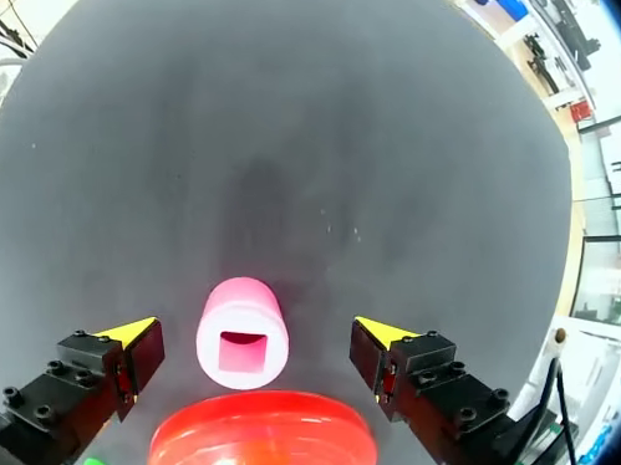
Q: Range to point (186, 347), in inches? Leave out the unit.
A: 4.9
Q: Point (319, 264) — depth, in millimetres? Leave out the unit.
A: 143
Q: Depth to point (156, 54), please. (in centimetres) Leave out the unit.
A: 12.1
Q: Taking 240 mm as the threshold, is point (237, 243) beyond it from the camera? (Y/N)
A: N
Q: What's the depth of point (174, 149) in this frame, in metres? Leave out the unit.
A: 0.126
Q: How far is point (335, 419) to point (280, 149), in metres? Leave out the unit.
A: 0.161
